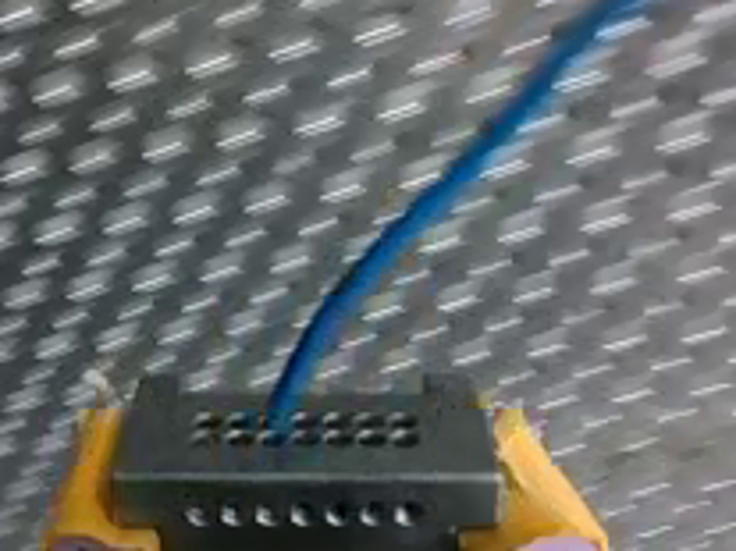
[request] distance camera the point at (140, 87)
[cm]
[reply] 25.2 cm
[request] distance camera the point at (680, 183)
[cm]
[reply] 25.9 cm
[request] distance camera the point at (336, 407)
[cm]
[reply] 12.1 cm
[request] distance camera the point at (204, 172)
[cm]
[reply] 26.6 cm
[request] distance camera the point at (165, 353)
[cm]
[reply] 30.6 cm
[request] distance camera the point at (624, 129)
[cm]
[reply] 25.1 cm
